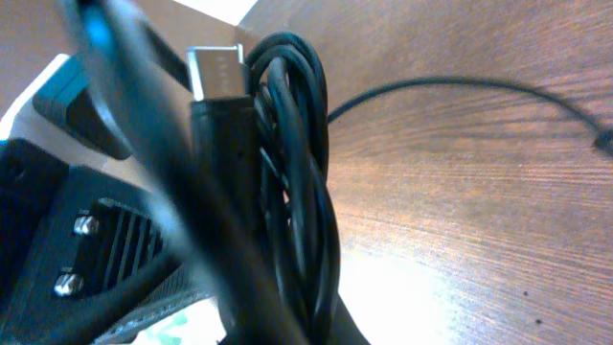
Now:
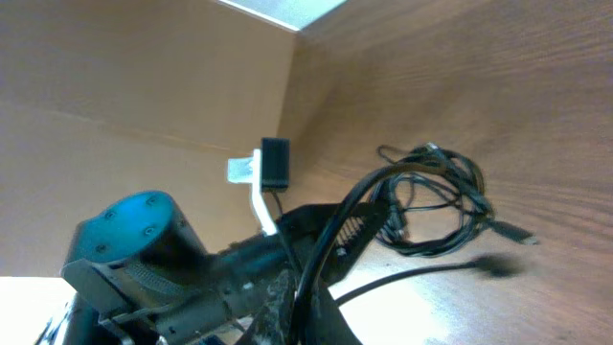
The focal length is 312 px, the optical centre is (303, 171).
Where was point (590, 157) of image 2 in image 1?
[526, 38]
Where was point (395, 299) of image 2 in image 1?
hidden
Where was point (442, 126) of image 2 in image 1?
[359, 64]
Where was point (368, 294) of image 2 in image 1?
hidden
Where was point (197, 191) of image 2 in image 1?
hidden
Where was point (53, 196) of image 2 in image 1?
out of view
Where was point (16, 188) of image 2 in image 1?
out of view
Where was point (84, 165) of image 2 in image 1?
out of view
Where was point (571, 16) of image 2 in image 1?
out of view
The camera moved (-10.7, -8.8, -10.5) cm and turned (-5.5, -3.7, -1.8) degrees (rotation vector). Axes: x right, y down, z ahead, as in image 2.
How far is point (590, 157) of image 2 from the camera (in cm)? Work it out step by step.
In image 1: (526, 38)
Lens distortion: small
With the camera's turn undone = (526, 38) rotated by (5.5, 3.7, 1.8) degrees = (575, 1)
Shift in y = 1 - 157 = -156 px
Pixels from centre = 1 - 171 = -170 px
Depth = (focal length * move down - pixels from centre * move ahead) / shift = (312 * (-8.8) - (-170) * (-10.5)) / (-156) = (-2745.6 - 1785) / (-156) = -4530.6 / (-156) = 29.0 cm
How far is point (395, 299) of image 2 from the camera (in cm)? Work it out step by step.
In image 1: hidden, so can't triangulate
Depth: about 46.5 cm
